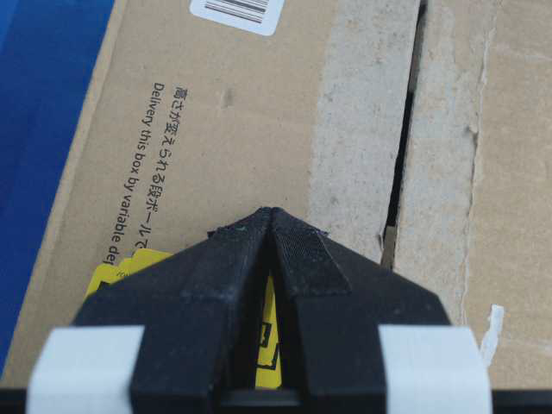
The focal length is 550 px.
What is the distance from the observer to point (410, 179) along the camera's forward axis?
0.182m

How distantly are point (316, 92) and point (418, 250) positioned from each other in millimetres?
62

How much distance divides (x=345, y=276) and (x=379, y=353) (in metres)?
0.024

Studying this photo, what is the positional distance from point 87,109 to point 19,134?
131mm

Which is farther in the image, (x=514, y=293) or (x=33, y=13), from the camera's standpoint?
(x=33, y=13)

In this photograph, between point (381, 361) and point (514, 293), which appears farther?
point (514, 293)

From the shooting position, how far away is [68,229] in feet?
0.556

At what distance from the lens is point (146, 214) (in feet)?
0.563

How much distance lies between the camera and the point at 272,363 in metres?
0.172

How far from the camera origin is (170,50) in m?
0.183

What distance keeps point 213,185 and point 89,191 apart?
0.039 meters

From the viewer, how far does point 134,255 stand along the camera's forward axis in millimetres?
168

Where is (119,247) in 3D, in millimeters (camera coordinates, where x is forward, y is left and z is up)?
(169, 45, -14)

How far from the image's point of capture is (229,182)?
176 mm

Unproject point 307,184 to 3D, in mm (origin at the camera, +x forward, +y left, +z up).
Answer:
(178, -13, 6)

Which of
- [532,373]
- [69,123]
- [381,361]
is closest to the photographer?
[381,361]

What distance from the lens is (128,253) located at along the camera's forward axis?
6.64 inches
